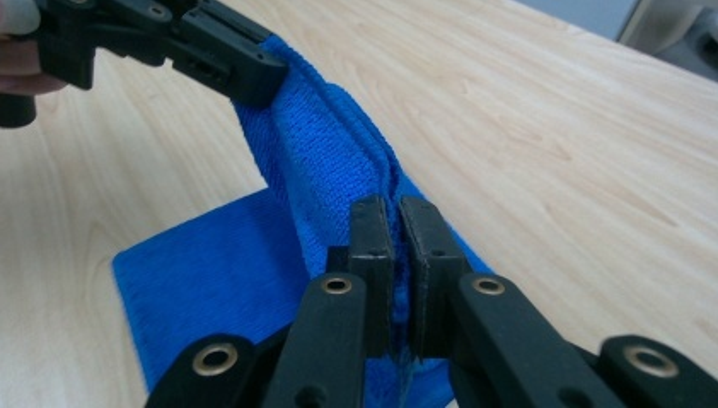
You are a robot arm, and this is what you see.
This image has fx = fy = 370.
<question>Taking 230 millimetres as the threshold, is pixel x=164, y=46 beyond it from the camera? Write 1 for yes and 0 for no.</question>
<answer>0</answer>
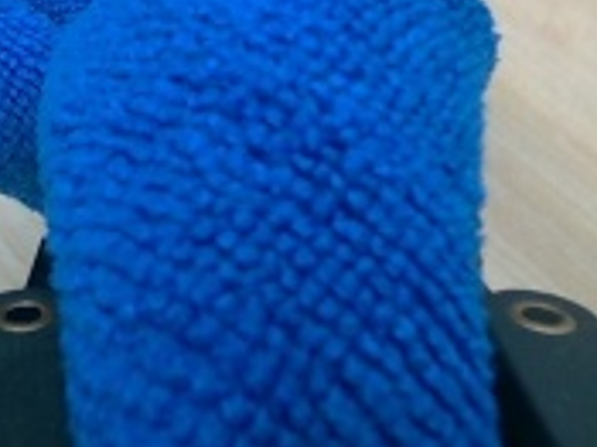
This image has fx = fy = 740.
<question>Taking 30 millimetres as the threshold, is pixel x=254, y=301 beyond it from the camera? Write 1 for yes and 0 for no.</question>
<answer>1</answer>
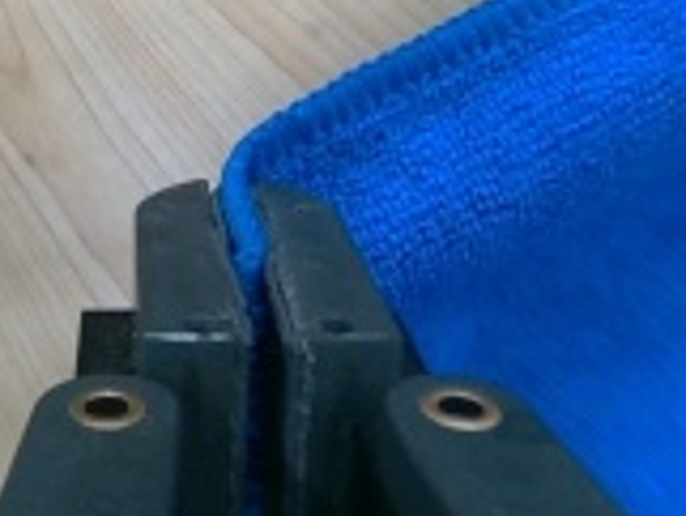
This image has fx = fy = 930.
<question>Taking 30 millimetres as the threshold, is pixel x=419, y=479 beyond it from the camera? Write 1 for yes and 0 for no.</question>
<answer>1</answer>
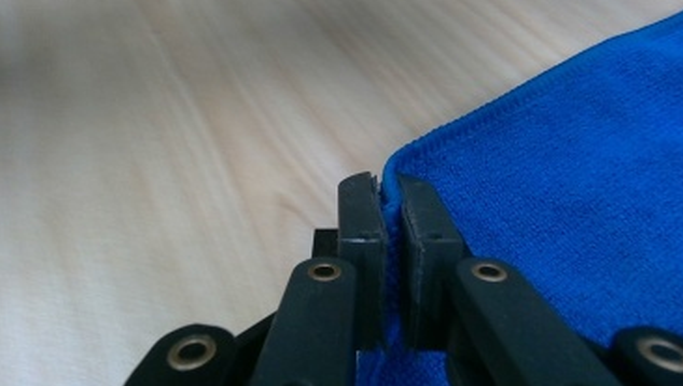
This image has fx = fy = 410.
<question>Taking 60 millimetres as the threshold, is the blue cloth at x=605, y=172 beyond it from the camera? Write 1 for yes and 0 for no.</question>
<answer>1</answer>
